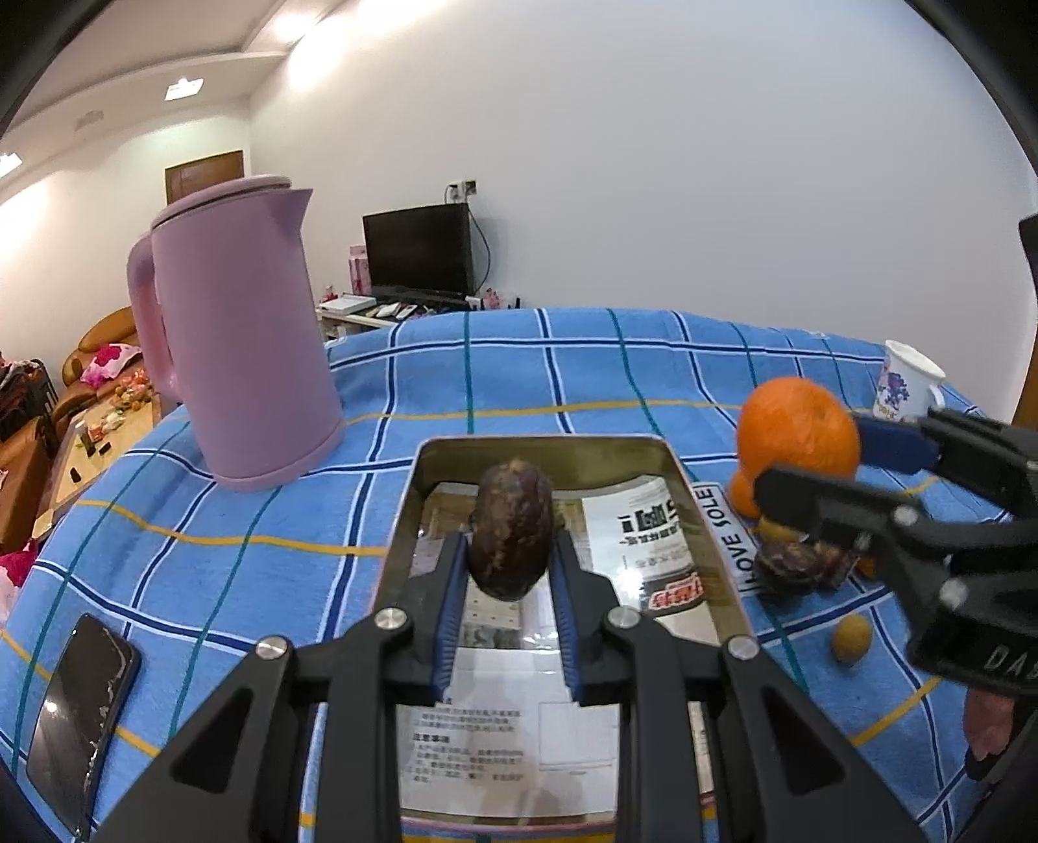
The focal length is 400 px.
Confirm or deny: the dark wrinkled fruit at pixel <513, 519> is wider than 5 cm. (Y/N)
N
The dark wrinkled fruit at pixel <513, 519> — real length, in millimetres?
approximately 39 mm
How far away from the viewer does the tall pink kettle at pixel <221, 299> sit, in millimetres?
approximately 199 mm
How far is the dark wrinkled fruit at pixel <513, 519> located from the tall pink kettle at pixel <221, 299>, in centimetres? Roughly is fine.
approximately 24 cm
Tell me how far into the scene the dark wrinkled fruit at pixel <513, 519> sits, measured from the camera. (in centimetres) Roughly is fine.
approximately 10 cm
